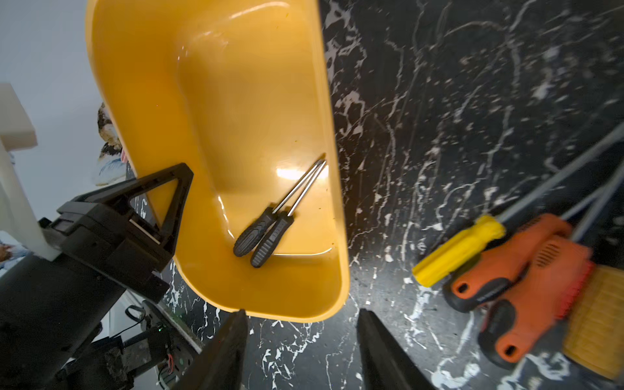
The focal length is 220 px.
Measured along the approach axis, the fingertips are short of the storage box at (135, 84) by 5.2 inches.
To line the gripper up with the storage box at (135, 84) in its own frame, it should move 5.4 inches to the left and 3.4 inches up.
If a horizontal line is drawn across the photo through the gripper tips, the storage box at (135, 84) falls above it.
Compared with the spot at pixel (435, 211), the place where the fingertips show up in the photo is lower.
